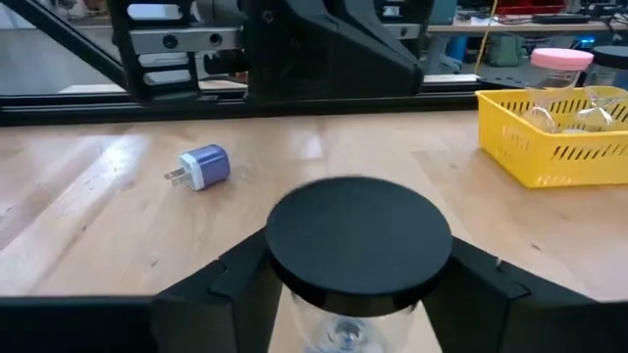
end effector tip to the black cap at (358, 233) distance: 3.2 centimeters
